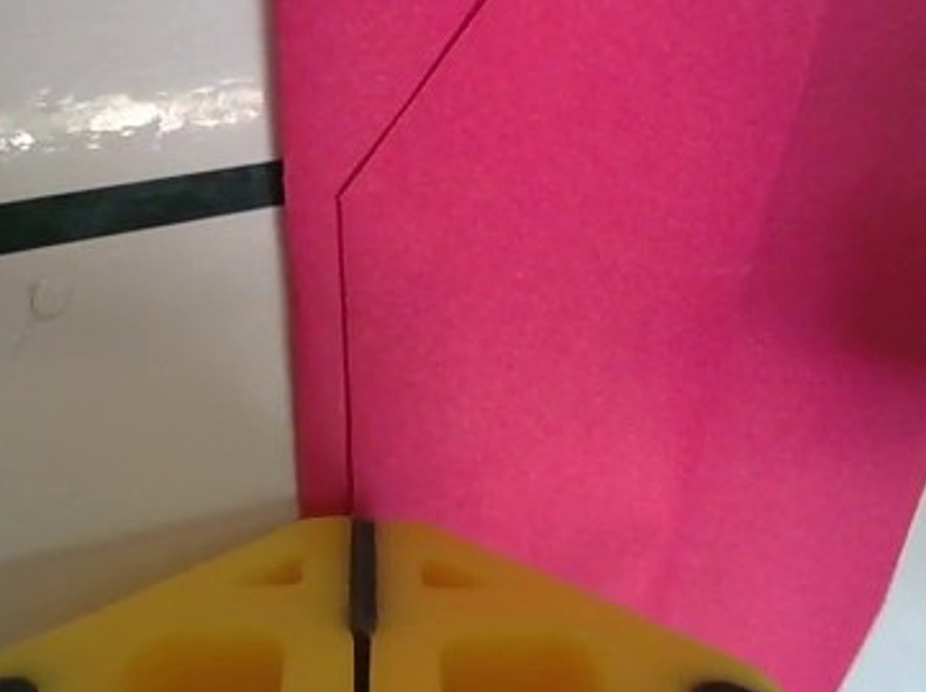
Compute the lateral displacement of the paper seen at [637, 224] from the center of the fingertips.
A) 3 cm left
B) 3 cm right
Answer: B
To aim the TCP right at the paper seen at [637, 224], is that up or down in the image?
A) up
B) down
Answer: A
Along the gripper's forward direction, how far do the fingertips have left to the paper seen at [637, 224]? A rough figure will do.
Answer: 2 cm.
